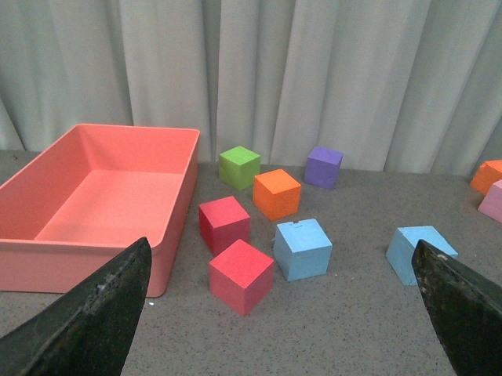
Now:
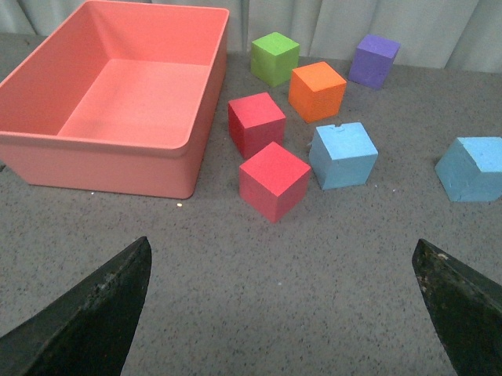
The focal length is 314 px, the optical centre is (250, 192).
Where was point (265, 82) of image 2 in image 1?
[232, 187]
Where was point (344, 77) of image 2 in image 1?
[299, 181]
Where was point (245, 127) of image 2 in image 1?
[214, 227]
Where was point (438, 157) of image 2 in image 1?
[387, 246]
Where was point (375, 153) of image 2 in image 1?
[329, 244]
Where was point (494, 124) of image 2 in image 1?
[430, 215]
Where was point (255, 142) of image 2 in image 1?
[223, 240]
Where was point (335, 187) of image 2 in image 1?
[299, 278]
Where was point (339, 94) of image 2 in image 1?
[296, 195]
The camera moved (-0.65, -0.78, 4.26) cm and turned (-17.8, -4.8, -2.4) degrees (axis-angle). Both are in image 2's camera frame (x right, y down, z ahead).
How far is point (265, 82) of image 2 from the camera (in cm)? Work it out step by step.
In image 1: (232, 187)
Lens distortion: small
With the camera's turn undone = (232, 187) rotated by (17.8, 4.8, 2.4) degrees = (261, 85)
Disparity in x = 261 - 265 = -4 px, too small to triangulate
Depth by eye: about 56.2 cm
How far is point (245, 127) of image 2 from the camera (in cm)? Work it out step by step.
In image 1: (214, 227)
Lens distortion: small
With the camera's turn undone = (214, 227) rotated by (17.8, 4.8, 2.4) degrees = (241, 128)
Disparity in x = 241 - 245 = -4 px, too small to triangulate
Depth by eye: about 39.8 cm
